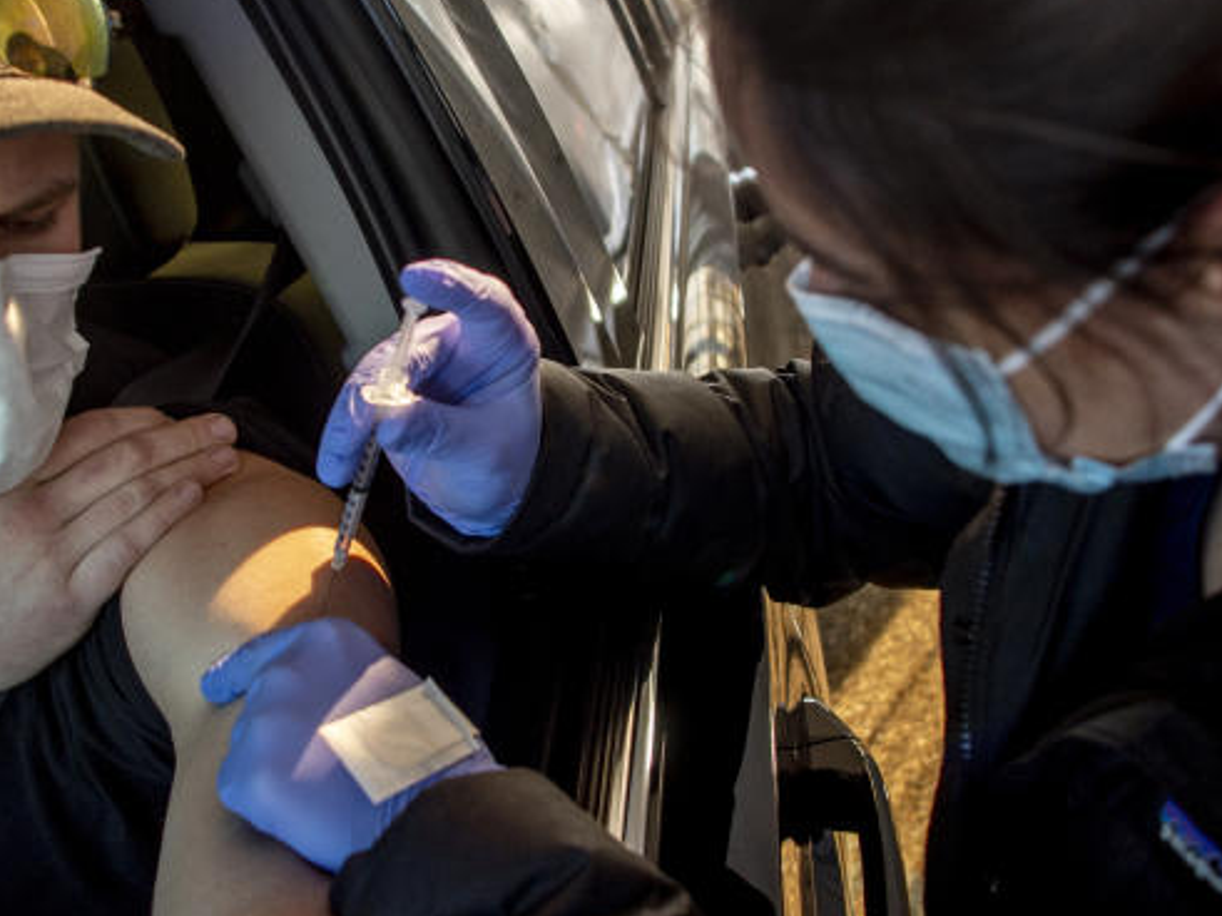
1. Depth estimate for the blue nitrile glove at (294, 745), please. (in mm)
493 millimeters
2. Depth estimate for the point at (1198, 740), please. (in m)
0.405 meters
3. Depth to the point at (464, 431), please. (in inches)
24.6 inches
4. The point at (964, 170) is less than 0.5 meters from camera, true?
yes
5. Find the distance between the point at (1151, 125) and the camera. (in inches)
13.6 inches
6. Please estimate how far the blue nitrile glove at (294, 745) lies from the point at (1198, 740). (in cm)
27.6 centimeters
